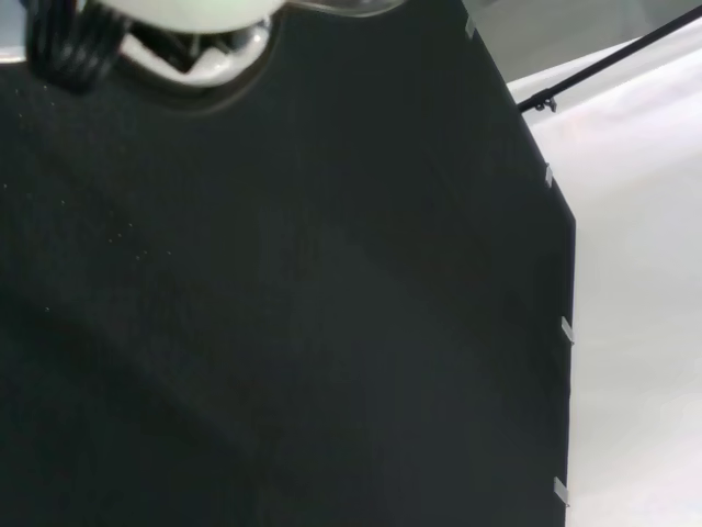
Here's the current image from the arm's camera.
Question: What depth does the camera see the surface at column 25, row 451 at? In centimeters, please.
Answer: Depth: 31.6 centimeters.

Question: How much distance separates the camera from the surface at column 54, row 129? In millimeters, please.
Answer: Around 367 millimeters.

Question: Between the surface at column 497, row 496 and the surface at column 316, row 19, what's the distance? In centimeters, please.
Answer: Roughly 50.9 centimeters in a straight line.

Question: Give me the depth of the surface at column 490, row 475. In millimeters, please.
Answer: That's 701 millimeters.

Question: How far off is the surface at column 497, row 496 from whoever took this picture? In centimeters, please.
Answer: The surface at column 497, row 496 sits about 70.2 centimeters away.

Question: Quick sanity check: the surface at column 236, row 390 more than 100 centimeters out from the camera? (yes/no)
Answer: no

